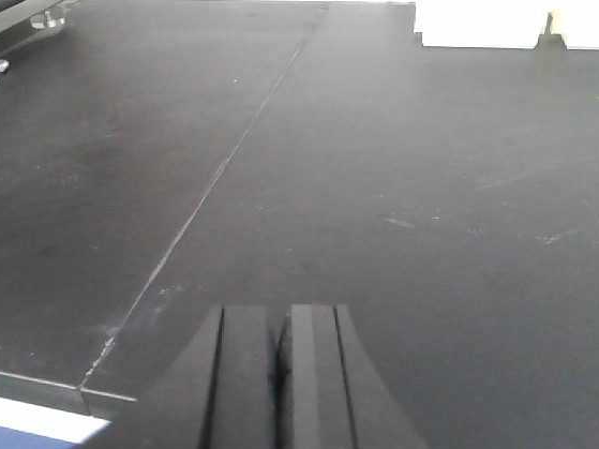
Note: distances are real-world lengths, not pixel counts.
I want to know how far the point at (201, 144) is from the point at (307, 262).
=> Around 19.5 centimeters.
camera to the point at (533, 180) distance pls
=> I'd estimate 40.1 centimeters.
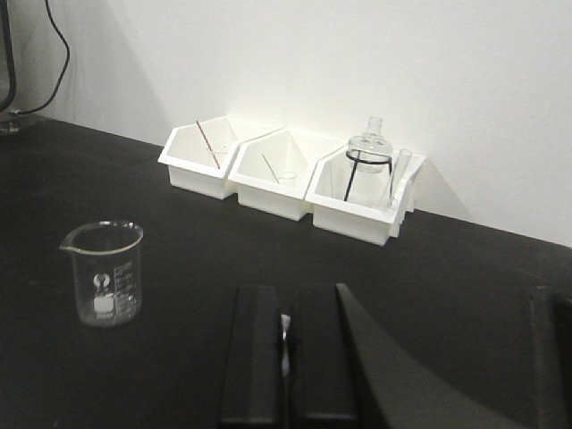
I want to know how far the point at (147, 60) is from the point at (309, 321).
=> Around 112.7 centimeters.
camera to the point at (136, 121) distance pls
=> I'd estimate 118.4 centimeters.
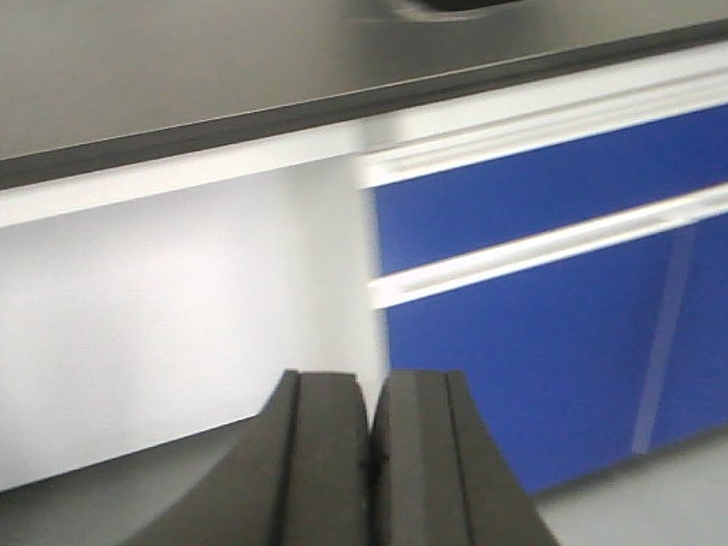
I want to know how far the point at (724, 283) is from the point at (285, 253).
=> Around 60.6 centimeters.
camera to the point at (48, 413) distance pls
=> I'd estimate 111.2 centimeters.
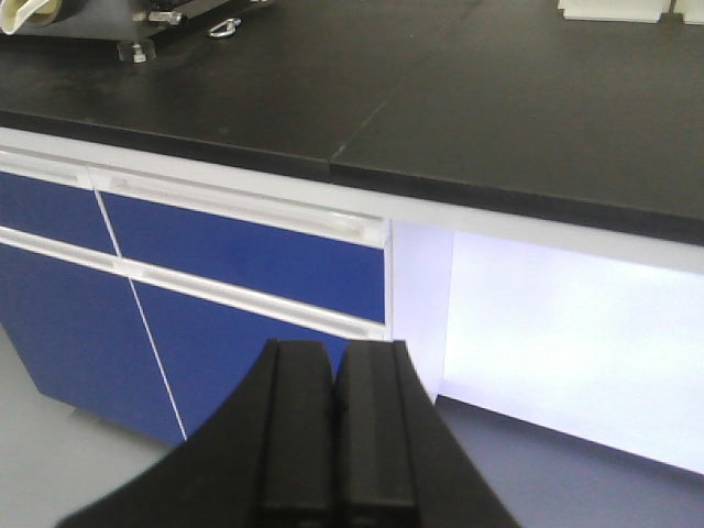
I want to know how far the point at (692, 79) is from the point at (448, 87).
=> Around 26.9 centimeters.
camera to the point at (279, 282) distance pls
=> I'd estimate 68.7 centimeters.
